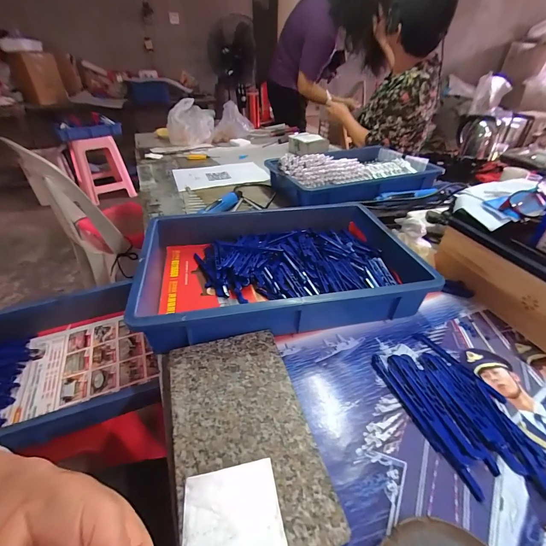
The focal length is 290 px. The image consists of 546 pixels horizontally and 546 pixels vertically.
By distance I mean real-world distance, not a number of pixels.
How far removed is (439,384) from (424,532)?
16.5cm

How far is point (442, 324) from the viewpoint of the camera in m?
0.452

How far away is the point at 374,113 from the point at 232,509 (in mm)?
1342

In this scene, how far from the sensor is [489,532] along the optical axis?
0.255 metres

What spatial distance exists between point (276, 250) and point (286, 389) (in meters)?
0.284

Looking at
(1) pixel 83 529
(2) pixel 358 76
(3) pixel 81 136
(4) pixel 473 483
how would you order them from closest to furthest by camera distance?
(1) pixel 83 529 < (4) pixel 473 483 < (2) pixel 358 76 < (3) pixel 81 136

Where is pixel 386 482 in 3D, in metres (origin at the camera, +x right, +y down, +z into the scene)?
(0.108, 0.201, 0.282)

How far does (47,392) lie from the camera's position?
529mm

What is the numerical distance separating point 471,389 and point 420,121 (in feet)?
3.616

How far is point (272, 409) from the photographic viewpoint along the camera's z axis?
31.4cm

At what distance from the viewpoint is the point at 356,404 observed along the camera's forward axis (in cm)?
34.7

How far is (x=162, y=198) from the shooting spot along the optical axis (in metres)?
0.832

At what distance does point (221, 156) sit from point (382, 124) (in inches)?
24.86

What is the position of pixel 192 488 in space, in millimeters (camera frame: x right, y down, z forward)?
(-68, 184, 251)

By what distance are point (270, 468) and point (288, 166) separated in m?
0.728

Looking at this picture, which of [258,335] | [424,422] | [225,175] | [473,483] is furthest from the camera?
[225,175]

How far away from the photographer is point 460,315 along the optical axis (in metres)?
0.471

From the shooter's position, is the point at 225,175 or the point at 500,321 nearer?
the point at 500,321

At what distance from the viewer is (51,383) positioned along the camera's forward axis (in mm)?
543

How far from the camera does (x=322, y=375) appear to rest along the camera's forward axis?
378 mm

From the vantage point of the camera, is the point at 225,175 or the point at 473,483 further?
the point at 225,175

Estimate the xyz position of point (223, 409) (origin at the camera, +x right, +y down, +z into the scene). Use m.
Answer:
(-0.053, 0.145, 0.313)
